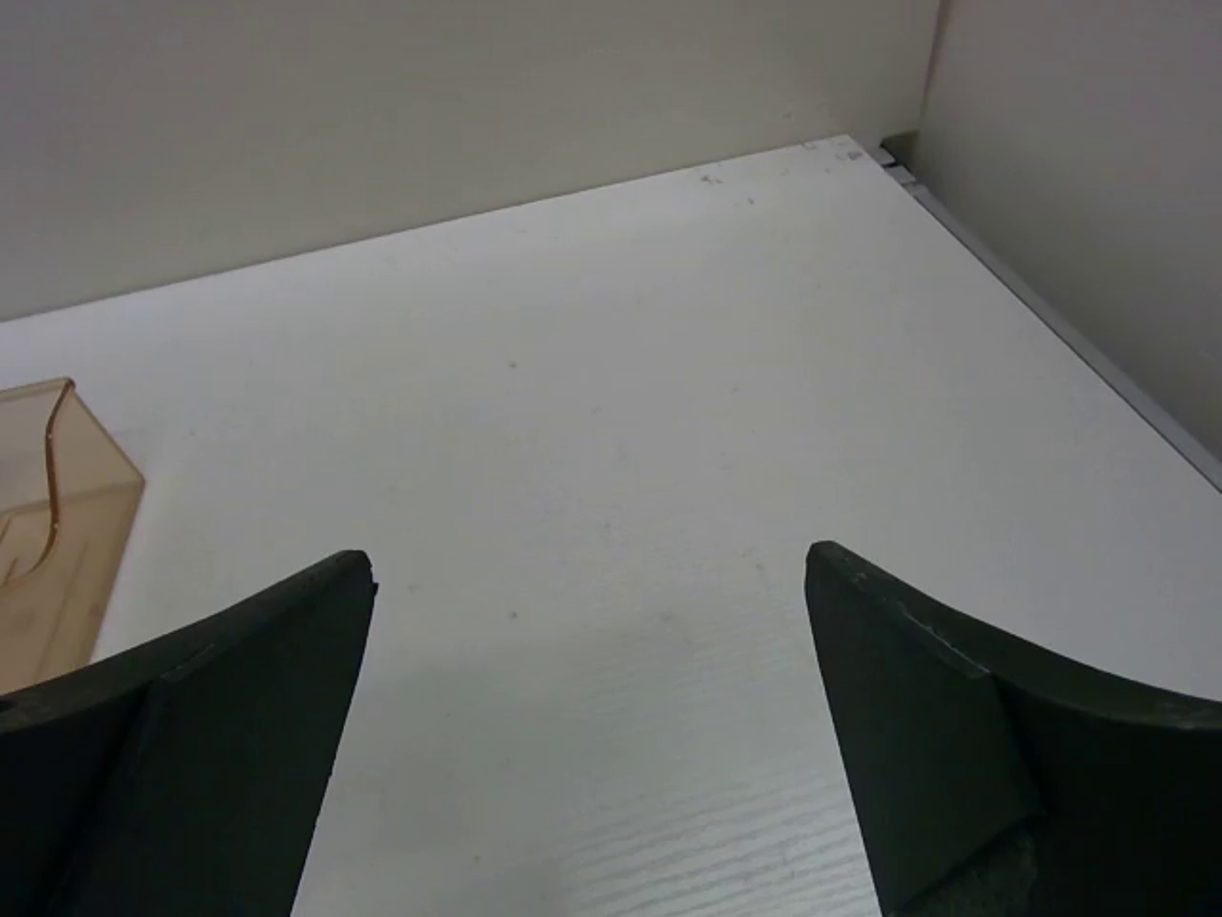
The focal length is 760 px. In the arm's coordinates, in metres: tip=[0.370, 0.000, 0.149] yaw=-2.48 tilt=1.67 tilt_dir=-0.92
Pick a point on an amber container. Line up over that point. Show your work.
Amber container: at (58, 516)
Spot straight below the gripper: (656, 816)
Offset right in the image ≈ -0.285 m
Offset up in the image ≈ 0.151 m
Image right, in the arm's axes = (cos(yaw), sin(yaw)) = (cos(-2.48), sin(-2.48)) = (-0.789, -0.614)
Image up, in the arm's axes = (-sin(yaw), cos(yaw)) = (0.614, -0.789)
Move = offset right * image right + offset up * image up = -0.285 * (-0.789, -0.614) + 0.151 * (0.614, -0.789) = (0.318, 0.056) m
Goal = tip + move = (0.370, 0.000) + (0.318, 0.056) = (0.688, 0.056) m
Distance to move = sqrt(0.318^2 + 0.056^2) = 0.323 m
Lined up to begin with (within 0.02 m)? 0.323 >= 0.02, so no
